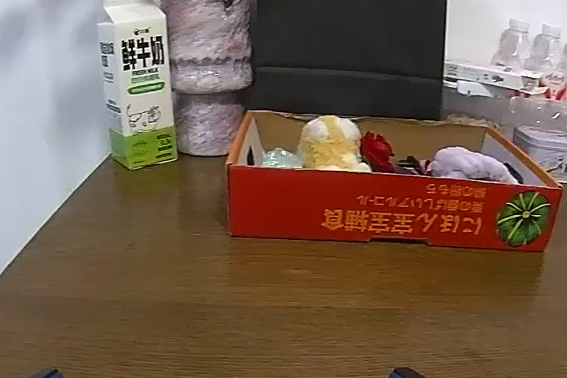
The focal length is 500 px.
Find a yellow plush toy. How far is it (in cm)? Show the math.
Pixel: (330, 145)
Opposite edges: (298, 141), (360, 144)
Span in pixels = √((360 - 298)² + (144 - 141)²) = 62 px
Real span ≈ 6.1 cm
Depth = focal length · real span / span in pixels = 500 · 6.1 / 62 = 49.2 cm
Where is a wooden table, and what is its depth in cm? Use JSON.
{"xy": [229, 326], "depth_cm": 35.0}
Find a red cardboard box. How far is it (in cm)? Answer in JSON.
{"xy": [390, 215], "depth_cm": 43.2}
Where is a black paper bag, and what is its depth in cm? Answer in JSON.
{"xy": [353, 24], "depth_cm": 58.0}
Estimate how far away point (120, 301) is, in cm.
38.2
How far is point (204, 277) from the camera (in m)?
0.41
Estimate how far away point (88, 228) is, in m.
0.50
